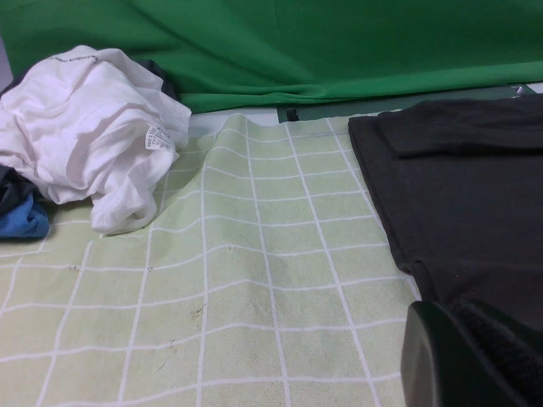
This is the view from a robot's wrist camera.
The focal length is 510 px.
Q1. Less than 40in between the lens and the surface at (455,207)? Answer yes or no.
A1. Yes.

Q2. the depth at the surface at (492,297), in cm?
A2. Roughly 33.0cm.

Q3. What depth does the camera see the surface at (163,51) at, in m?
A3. Its depth is about 0.616m.

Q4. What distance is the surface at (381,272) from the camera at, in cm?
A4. Around 36.2cm.

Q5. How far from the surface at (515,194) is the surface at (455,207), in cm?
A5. I'd say 5.0cm.

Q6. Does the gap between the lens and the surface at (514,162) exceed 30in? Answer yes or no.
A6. No.

